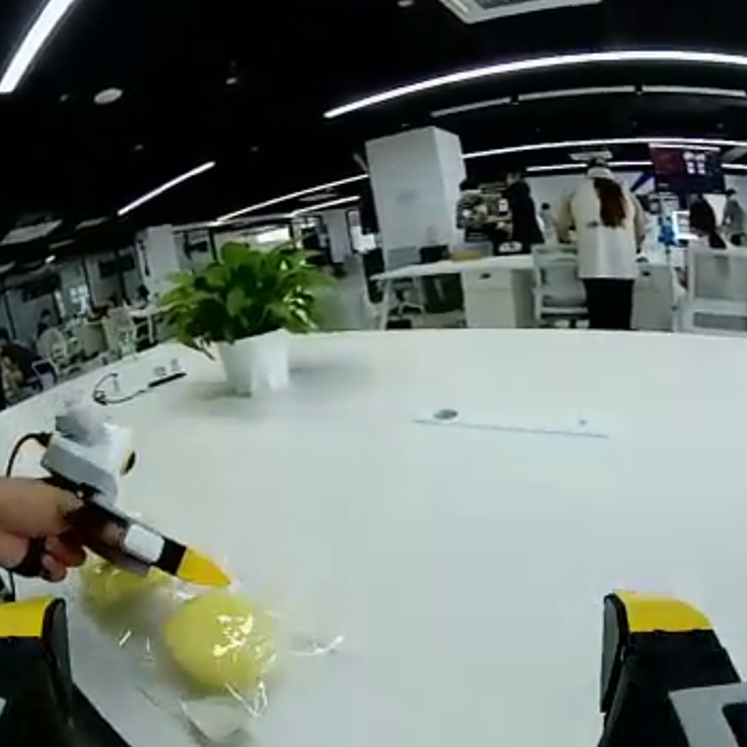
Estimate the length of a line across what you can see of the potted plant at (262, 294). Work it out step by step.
Real size: about 26.9 cm
Edge pixels: (215, 346), (301, 252)
Apparent size = sqrt((301 - 215)^2 + (346 - 252)^2) = 127 px
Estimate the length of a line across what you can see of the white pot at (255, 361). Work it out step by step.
Real size: about 13.3 cm
Edge pixels: (225, 372), (286, 358)
Apparent size = sqrt((286 - 225)^2 + (372 - 358)^2) = 63 px
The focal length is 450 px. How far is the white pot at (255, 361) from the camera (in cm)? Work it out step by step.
Distance from the camera = focal length * real size / apparent size = 450 * 13.3 / 63 = 95.0 cm
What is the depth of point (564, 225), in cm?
239.2
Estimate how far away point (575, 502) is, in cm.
40.8
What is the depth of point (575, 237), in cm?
235.0
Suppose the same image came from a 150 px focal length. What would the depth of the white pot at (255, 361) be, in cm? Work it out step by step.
Distance from the camera = focal length * real size / apparent size = 150 * 13.3 / 63 = 31.7 cm
